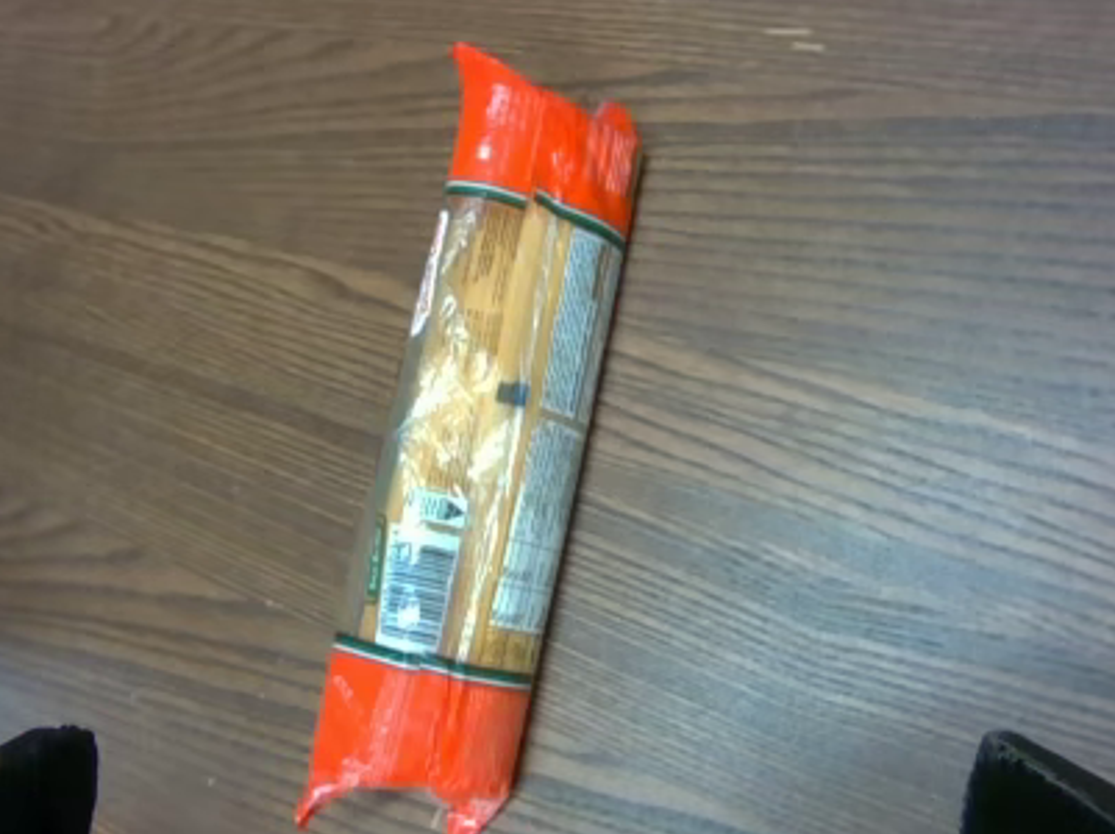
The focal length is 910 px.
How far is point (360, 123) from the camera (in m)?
0.457
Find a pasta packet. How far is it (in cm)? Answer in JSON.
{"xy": [479, 471], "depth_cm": 33.8}
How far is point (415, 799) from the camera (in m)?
0.370
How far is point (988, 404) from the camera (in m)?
0.323
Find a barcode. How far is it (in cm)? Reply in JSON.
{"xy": [424, 551], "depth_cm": 33.0}
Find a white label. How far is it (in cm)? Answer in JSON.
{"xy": [551, 462], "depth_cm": 35.3}
